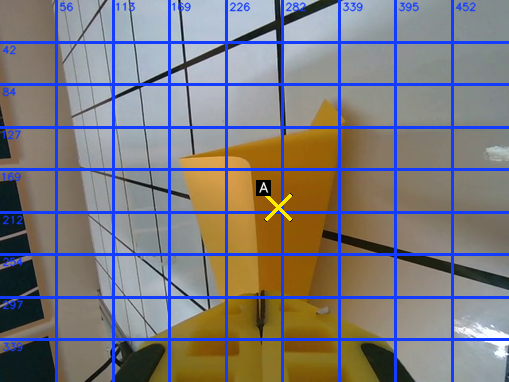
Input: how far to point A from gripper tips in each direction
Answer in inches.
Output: right: 0.3; up: 0.6; forward: 1.4
